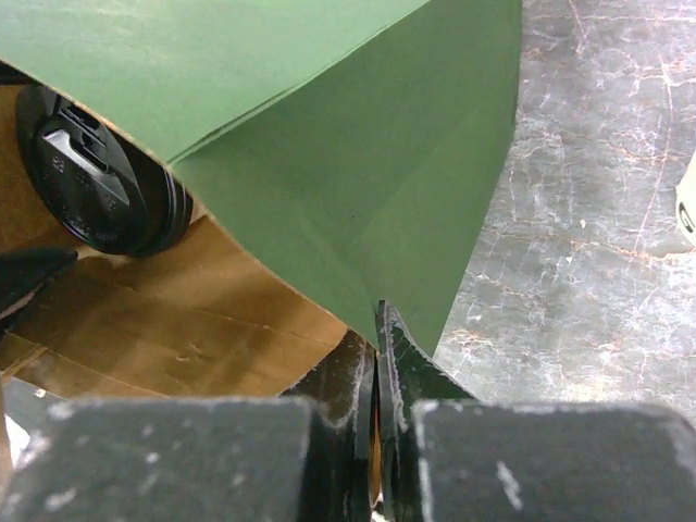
Q: Say which is more distant from the camera: the spot at pixel [121, 261] or the spot at pixel [302, 361].
A: spot at pixel [121, 261]
Q: What's the camera's distance to the spot at pixel [297, 362]? (in centimetres) Number only.
A: 18.3
Q: Ranking the spot at pixel [439, 352] and the spot at pixel [151, 131] by distance from the camera, which comes out farther?
A: spot at pixel [439, 352]
Q: what depth is the spot at pixel [438, 388] at
(in centimetres) Number only.
A: 8.2
Q: Please tell me the depth of the spot at pixel [635, 473] as seen from the camera. (in centimetres) Number only.
A: 2.9
